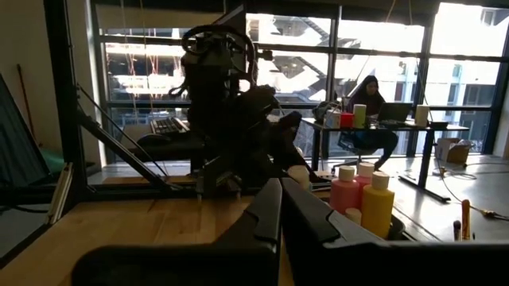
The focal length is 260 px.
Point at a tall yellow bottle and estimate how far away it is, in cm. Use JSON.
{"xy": [377, 195], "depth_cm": 42.1}
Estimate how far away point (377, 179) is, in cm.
42.8
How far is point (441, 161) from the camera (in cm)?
391.4
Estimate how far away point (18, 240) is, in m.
0.497
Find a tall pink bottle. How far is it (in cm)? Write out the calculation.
Location: (343, 199)
Endpoints: (331, 189), (358, 191)
Apparent span = √((358 − 331)² + (191 − 189)²) = 27 px
Actual span ≈ 4.7 cm
Distance = focal length × actual span / apparent span = 260 × 4.7 / 27 = 45.3 cm
